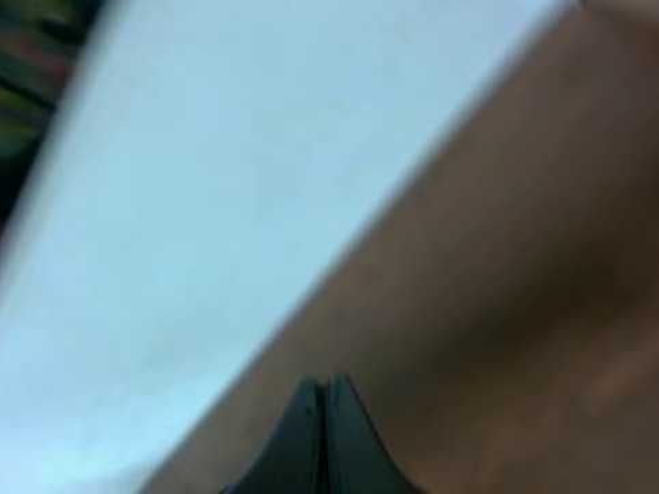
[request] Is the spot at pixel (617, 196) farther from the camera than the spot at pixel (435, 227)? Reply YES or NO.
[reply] NO
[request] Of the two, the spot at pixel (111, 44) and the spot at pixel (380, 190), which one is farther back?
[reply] the spot at pixel (380, 190)
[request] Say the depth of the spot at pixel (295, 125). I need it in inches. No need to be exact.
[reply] around 20 in
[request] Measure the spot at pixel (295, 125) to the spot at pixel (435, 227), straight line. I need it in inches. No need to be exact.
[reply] around 8 in
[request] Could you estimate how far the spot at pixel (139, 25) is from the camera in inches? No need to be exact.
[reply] around 17 in
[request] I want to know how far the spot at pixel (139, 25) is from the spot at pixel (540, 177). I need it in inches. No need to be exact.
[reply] around 16 in
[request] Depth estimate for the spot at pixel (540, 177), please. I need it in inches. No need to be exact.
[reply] around 17 in
